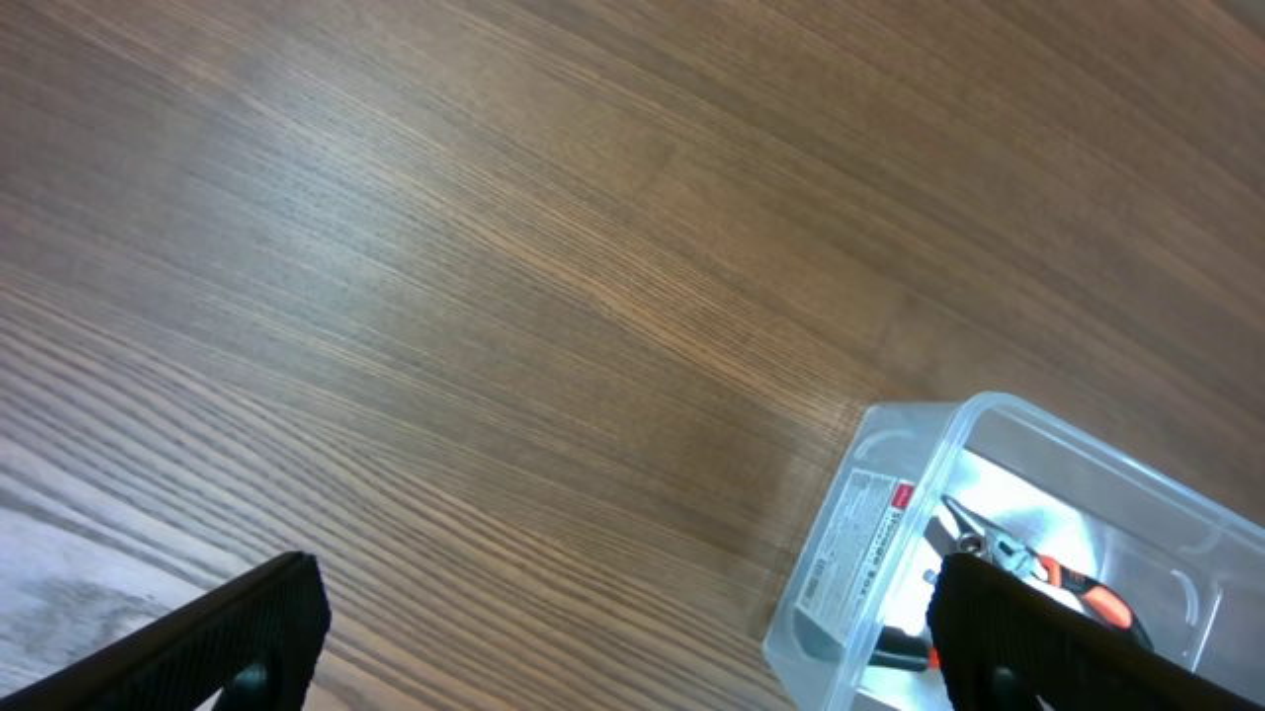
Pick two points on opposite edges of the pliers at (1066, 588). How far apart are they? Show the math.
Actual span ≈ 12.8 cm
Opposite edges: (959, 526), (1148, 635)
Apparent span = sqrt((1148 - 959)^2 + (635 - 526)^2) = 218 px
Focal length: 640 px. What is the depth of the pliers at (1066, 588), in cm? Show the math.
Depth = focal length * actual span / apparent span = 640 * 12.8 / 218 = 37.6 cm
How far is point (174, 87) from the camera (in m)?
0.307
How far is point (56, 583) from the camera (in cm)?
29.9
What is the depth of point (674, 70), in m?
0.354
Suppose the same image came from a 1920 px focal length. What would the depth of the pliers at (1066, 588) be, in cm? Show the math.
Depth = focal length * actual span / apparent span = 1920 * 12.8 / 218 = 112.7 cm
